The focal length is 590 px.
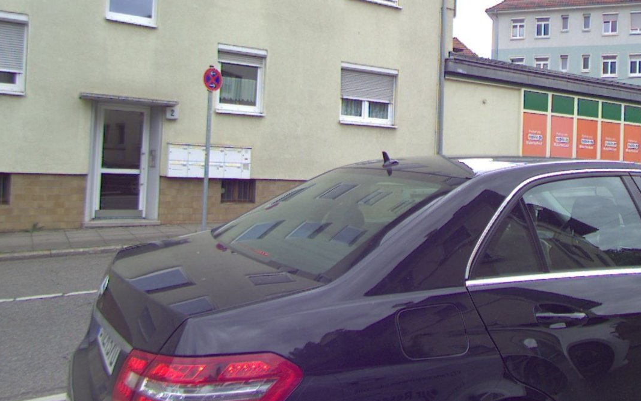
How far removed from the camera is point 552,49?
48.6 metres

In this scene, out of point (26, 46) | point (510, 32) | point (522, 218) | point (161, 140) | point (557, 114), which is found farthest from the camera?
point (510, 32)

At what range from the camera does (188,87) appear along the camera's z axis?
40.8ft

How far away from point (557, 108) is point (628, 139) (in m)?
3.62

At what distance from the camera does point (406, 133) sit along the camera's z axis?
1497 cm

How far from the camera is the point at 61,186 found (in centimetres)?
1163

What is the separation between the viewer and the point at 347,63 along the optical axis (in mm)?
14070

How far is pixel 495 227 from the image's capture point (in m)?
3.53

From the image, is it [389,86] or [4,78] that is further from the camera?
[389,86]

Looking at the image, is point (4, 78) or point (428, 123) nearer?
point (4, 78)

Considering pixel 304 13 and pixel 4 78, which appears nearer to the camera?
pixel 4 78

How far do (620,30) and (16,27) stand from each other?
47365 mm

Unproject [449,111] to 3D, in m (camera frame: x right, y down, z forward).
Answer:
(3.51, -2.29, 15.57)

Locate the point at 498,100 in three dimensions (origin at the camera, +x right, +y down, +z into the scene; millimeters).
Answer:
(5068, -2727, 16311)

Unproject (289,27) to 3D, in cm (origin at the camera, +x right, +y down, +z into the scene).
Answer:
(-67, -376, 1330)

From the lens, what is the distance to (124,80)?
11899mm

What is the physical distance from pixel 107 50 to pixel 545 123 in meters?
12.1

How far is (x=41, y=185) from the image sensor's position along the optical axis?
11.5 m

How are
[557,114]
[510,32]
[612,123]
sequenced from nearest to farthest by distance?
[557,114] → [612,123] → [510,32]

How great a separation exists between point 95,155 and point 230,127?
8.73 feet

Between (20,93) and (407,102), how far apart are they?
842 centimetres

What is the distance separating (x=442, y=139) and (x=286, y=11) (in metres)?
5.29

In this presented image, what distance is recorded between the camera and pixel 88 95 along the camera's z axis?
38.2ft
